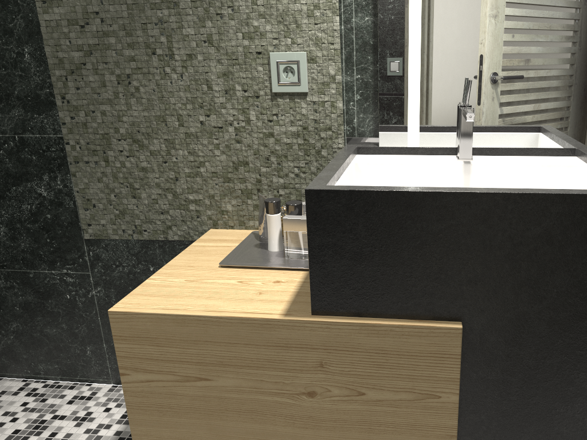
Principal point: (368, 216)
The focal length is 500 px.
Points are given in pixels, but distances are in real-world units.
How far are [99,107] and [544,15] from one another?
153 cm

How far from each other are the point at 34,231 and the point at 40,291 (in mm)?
267

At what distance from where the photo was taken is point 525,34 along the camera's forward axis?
1.52 meters

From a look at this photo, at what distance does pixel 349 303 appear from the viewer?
1.22 meters

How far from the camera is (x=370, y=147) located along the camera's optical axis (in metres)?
1.68

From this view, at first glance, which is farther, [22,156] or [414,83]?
[22,156]

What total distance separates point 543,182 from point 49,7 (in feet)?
5.71

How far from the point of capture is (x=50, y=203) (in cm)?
193

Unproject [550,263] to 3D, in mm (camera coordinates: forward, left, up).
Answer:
(1132, -411, -108)

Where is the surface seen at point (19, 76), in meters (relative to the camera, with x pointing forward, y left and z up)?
(1.79, 1.25, 0.50)

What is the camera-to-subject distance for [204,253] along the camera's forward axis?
164cm

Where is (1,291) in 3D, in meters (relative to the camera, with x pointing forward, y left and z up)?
(2.08, 1.53, -0.31)

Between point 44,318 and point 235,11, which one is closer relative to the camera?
point 235,11

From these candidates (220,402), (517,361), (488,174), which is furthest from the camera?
(488,174)

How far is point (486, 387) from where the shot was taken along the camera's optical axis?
125cm

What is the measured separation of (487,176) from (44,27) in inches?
62.2

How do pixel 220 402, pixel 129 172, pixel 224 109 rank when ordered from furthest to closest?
1. pixel 129 172
2. pixel 224 109
3. pixel 220 402

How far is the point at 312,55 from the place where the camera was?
1.65m

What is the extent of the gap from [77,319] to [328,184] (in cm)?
150

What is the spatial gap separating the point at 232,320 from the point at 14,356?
5.12 feet

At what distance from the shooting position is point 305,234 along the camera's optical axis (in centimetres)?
2016

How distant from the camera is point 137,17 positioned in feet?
5.50
